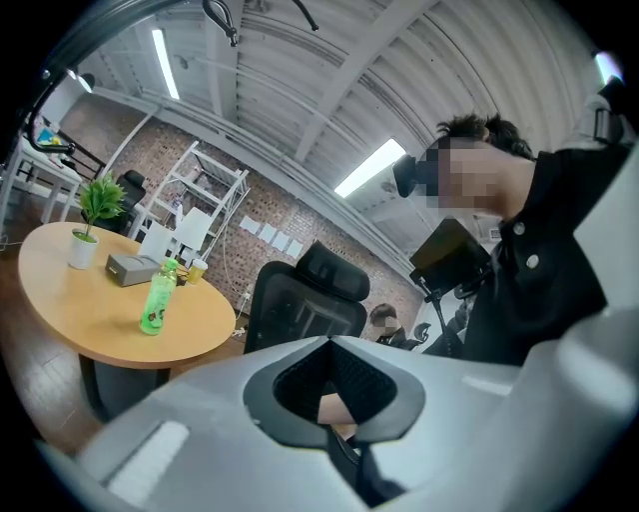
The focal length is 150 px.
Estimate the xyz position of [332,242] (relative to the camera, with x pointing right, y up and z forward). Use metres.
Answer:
(0.168, 0.334, 3.005)

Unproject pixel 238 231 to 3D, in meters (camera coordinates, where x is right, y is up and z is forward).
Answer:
(-1.473, 0.472, 2.347)

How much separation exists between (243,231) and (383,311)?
2.42 metres

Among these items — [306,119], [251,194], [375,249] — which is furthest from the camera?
[375,249]

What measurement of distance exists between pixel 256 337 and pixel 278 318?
0.298ft

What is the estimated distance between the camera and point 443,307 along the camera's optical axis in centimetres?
356.4

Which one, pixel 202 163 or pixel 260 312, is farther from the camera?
pixel 202 163

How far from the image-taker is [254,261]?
2.45 metres

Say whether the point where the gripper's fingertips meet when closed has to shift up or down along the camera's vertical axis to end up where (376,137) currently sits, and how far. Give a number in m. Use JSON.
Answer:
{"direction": "up", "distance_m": 1.581}

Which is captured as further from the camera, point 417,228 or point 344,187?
point 417,228

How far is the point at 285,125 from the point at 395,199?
7.228ft

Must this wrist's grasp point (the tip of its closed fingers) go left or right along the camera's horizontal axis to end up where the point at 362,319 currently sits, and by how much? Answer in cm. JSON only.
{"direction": "right", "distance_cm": 17.4}

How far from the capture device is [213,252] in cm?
220.3

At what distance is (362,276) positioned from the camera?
25.80 inches

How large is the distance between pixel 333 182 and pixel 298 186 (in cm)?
69.5

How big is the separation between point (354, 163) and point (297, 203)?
4.111ft

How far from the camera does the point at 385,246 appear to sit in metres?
3.12

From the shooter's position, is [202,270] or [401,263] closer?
[202,270]

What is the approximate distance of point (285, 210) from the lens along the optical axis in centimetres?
263.6

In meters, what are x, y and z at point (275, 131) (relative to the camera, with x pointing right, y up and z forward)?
(-0.858, 2.214, 2.088)

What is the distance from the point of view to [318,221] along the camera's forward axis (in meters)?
2.88

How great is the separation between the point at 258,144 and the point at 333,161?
133.9 cm

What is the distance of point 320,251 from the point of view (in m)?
0.55

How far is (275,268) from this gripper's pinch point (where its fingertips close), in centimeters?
39.8

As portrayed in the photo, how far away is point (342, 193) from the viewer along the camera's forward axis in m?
2.02

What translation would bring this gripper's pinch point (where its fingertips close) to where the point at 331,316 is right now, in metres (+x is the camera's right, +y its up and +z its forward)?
(0.022, -0.181, 0.485)

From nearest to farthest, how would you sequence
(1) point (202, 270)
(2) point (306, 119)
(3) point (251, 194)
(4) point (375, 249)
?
(1) point (202, 270), (2) point (306, 119), (3) point (251, 194), (4) point (375, 249)
